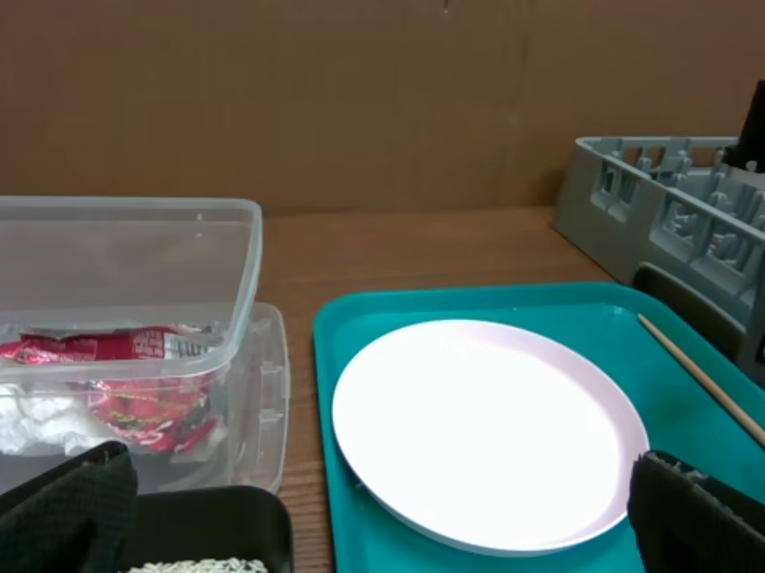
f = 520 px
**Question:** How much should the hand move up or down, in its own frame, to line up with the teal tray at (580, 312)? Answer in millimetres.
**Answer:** 146 millimetres down

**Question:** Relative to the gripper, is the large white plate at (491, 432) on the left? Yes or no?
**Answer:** No

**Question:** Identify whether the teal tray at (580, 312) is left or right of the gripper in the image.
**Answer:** Right

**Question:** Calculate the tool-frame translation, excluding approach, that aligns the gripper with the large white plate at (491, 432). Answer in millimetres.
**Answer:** 65 millimetres to the right; 149 millimetres down

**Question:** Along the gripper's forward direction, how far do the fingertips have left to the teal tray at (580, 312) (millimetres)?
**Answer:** 327 millimetres

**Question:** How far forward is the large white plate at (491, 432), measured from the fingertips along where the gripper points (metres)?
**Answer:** 0.178 metres

